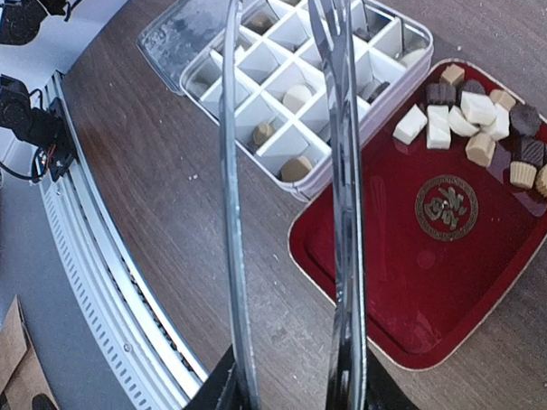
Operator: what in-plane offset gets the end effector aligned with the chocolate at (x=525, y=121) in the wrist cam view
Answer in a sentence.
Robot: The offset is 19.3 centimeters right and 6.0 centimeters up.
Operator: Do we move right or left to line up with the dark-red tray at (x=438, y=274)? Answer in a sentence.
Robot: Pretty sure it's right.
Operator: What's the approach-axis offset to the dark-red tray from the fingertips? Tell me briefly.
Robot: 11.4 centimeters in the pointing direction.
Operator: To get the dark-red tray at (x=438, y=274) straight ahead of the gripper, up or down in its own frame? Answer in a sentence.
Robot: For pointing at the dark-red tray at (x=438, y=274), the required vertical shift in the gripper's frame is down.
